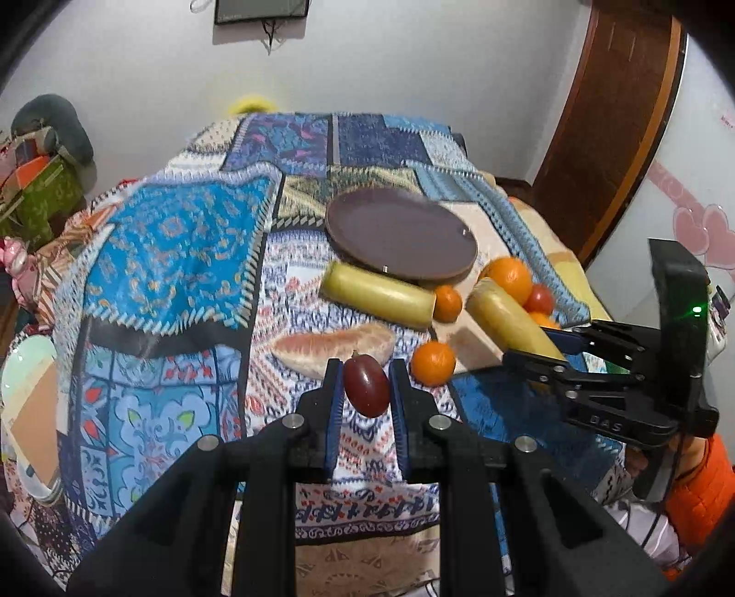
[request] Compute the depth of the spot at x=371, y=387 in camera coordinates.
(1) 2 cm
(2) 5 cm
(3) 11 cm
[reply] (3)
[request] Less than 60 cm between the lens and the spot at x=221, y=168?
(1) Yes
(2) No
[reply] (1)
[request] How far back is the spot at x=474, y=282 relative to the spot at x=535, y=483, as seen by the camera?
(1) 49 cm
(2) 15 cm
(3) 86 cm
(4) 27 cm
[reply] (4)
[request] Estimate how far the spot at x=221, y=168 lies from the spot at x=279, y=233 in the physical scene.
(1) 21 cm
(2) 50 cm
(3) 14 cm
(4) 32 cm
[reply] (1)
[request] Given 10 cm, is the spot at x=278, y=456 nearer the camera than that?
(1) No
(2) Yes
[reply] (2)
